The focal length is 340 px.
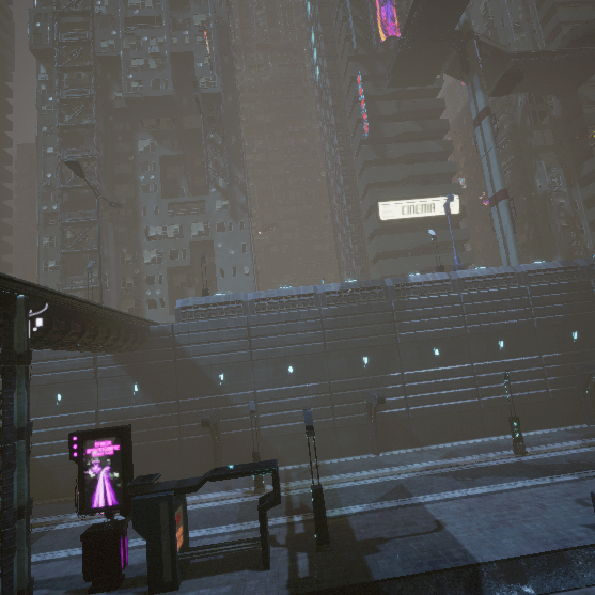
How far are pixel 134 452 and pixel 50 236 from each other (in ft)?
103

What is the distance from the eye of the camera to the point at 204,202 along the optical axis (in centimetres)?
4528

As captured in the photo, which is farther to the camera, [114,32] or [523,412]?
[114,32]

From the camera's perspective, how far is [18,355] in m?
14.3

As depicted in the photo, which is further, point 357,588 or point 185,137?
point 185,137

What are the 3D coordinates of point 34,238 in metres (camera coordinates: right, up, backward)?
(-56.27, 12.40, -74.47)

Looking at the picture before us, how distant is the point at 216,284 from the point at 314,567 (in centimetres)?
3842

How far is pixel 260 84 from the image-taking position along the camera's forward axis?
76.4 meters

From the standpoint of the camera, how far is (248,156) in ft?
240

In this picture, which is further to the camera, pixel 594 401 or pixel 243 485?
pixel 594 401

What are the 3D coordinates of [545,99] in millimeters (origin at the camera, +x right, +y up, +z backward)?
(32898, 26099, -46089)

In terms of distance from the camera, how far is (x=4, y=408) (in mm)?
13150

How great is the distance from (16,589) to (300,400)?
59.3 ft

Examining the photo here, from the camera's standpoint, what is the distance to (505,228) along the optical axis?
111 feet

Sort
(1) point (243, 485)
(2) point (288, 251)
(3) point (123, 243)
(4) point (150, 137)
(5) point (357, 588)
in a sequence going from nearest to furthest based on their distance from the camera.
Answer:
(5) point (357, 588) → (1) point (243, 485) → (3) point (123, 243) → (4) point (150, 137) → (2) point (288, 251)

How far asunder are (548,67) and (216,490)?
56.0 m

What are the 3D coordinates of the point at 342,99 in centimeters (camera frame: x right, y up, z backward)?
(663, 2893, -5145)

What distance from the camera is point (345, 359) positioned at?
2768 cm

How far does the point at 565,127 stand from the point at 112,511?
63403mm

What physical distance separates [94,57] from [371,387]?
2049 inches

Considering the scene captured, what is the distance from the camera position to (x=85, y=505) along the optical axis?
44.4 ft

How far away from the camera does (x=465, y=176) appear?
60.9 metres

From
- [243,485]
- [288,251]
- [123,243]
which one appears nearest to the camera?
[243,485]
